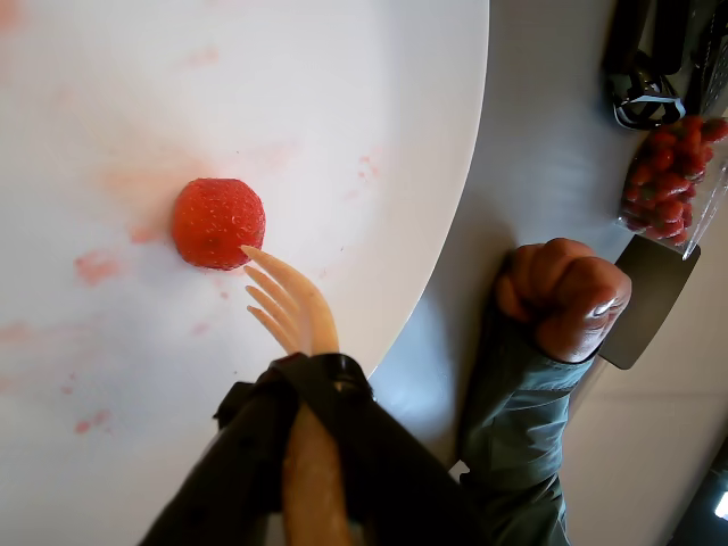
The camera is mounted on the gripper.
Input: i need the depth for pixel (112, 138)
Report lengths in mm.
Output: 152 mm.
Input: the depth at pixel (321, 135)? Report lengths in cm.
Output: 19.7 cm.
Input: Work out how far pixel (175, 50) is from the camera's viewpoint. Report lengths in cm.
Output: 15.2 cm.
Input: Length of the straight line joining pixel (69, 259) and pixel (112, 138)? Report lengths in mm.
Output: 50 mm.
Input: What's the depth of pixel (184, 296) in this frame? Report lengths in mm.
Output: 185 mm.
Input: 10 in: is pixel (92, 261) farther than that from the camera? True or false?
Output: False.
